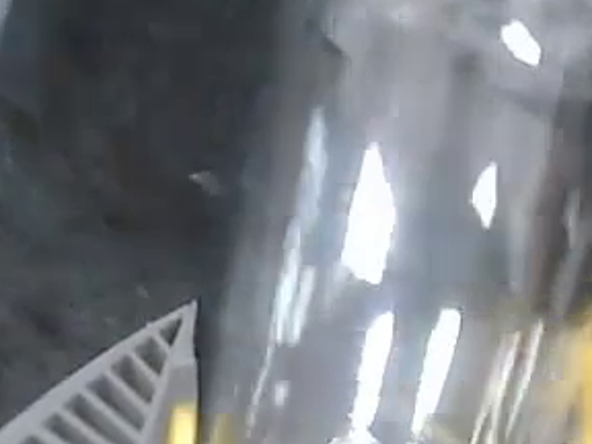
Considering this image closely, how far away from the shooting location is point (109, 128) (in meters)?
0.145

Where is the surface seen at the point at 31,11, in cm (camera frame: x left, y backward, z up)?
(4.0, -14.3, 3.2)

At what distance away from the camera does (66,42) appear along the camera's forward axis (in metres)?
0.143

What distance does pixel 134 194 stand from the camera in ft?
0.480

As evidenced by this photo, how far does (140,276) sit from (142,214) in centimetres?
1.0

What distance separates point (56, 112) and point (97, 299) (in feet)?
0.100

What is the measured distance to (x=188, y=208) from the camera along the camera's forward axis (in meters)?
0.145

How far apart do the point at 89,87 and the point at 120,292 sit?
0.108ft

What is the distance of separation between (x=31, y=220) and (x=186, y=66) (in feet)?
0.121

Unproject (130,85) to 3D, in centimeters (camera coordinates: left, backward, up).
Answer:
(2.5, -14.2, 2.1)

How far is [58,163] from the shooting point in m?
0.148

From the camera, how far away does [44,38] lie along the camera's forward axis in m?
0.144

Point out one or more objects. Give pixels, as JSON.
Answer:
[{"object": "clear bottle", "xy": [436, 196]}]

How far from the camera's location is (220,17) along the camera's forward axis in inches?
5.38

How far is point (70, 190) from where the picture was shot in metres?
0.149
